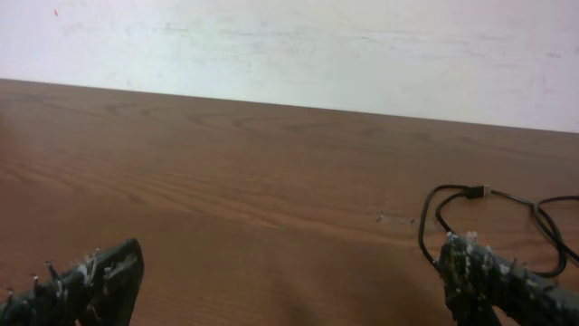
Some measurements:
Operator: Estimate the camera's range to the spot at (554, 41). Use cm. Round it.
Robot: Somewhere near 46 cm.
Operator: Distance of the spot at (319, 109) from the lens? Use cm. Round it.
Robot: It's about 59 cm away.
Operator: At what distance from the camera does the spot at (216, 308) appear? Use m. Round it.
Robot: It's about 0.25 m away.
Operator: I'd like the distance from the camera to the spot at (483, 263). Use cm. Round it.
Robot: Looks like 7 cm.
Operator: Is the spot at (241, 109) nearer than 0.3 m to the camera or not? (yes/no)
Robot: no
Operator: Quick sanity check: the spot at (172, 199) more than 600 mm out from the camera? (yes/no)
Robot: no
